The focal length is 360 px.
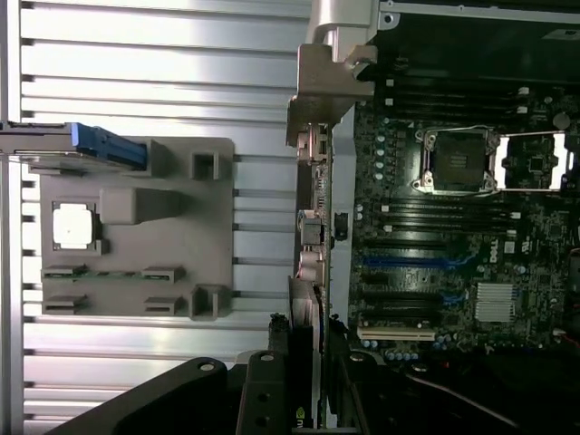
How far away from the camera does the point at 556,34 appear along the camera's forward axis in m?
0.286

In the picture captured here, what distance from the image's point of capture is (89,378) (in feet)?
1.390

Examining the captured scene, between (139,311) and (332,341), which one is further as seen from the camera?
(139,311)

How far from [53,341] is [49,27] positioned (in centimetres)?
36.3

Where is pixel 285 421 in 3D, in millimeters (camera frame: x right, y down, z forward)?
(-1, 42, 73)

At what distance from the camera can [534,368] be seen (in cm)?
36.7

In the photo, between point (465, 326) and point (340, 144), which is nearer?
point (340, 144)

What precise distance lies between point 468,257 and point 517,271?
6.4 centimetres

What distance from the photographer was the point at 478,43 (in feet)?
0.991

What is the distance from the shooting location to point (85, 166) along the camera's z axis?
33.4 cm

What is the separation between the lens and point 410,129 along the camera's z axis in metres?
0.395

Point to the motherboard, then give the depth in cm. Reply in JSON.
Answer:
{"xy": [454, 271], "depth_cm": 40.7}

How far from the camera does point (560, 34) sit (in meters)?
0.286

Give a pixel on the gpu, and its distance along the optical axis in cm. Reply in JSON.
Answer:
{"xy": [304, 357], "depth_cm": 12.9}

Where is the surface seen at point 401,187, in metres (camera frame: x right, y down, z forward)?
(0.125, -0.039, 0.399)

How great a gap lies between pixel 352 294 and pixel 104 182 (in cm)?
30.8

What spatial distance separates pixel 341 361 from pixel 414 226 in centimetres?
32.2

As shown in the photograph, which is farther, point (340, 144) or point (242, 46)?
point (242, 46)

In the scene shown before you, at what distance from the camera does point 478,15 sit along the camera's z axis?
24.6 cm
